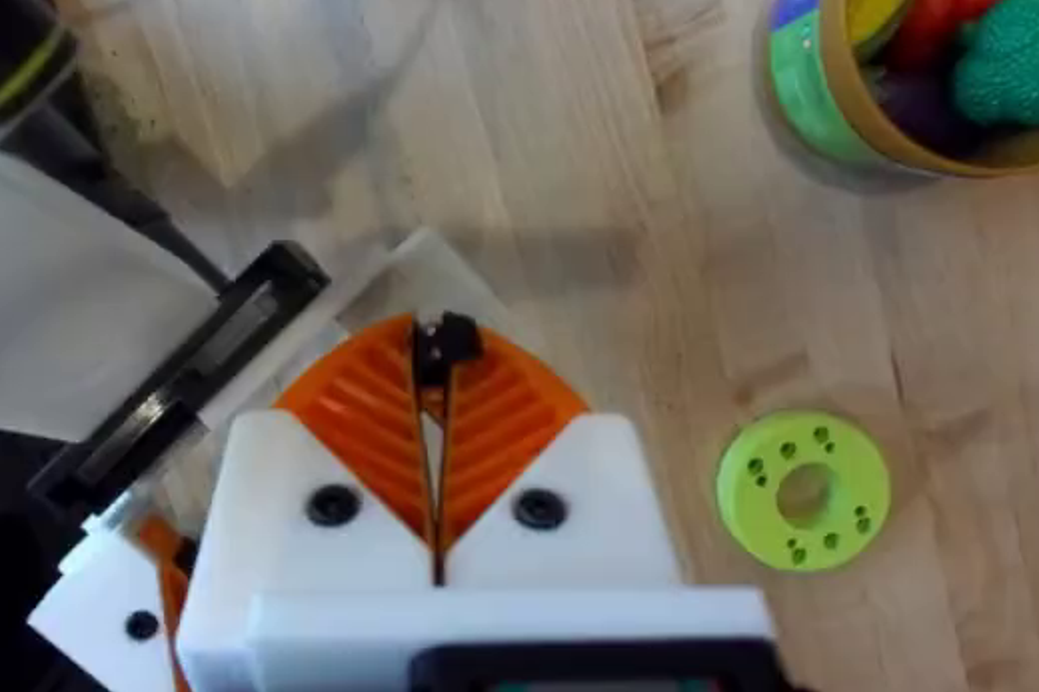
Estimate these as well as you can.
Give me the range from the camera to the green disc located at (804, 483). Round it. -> About 16 in.
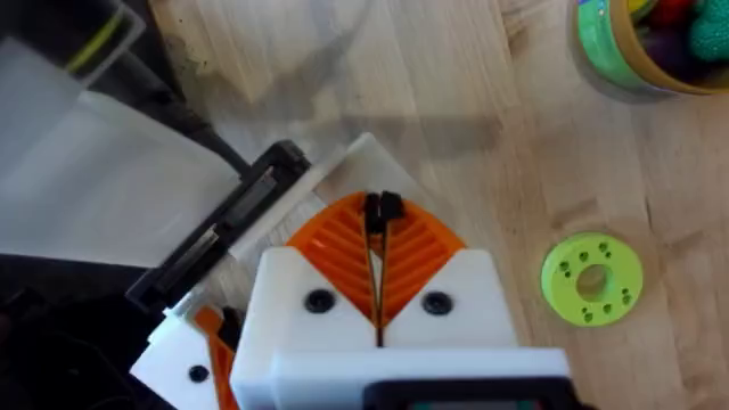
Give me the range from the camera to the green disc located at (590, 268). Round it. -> About 15 in.
